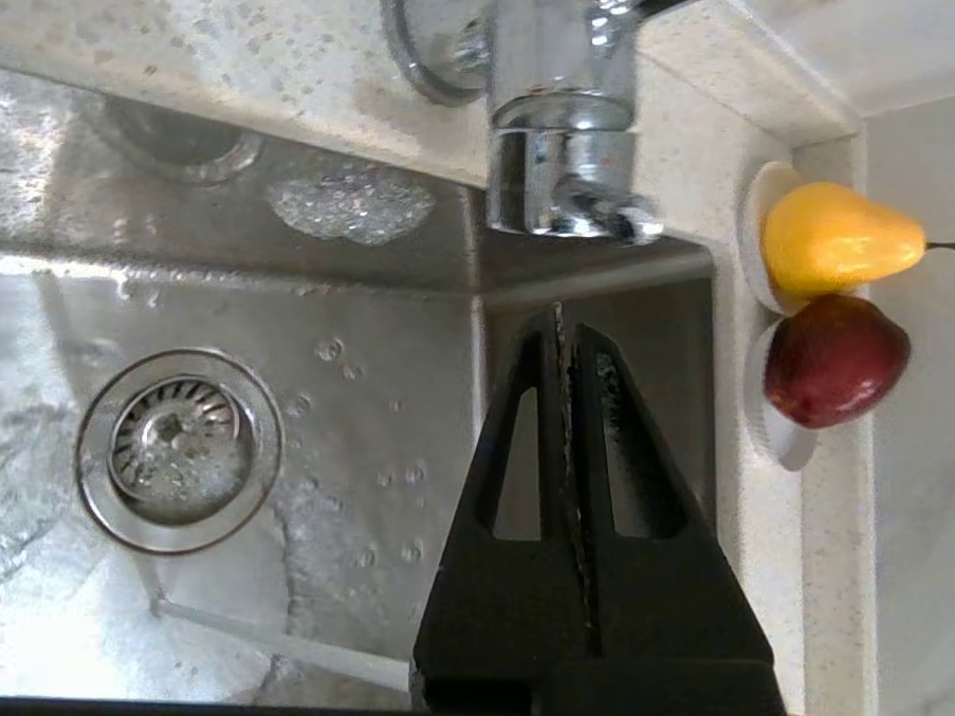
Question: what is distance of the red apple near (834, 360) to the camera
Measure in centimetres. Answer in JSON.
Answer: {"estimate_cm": 43.4}

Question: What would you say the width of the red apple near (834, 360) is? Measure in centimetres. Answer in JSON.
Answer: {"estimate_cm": 7.9}

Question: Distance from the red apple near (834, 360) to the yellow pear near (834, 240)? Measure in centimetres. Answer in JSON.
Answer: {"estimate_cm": 8.1}

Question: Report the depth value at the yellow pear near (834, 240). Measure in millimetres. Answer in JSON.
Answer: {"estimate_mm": 451}

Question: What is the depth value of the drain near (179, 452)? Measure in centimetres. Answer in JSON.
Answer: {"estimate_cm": 41.4}

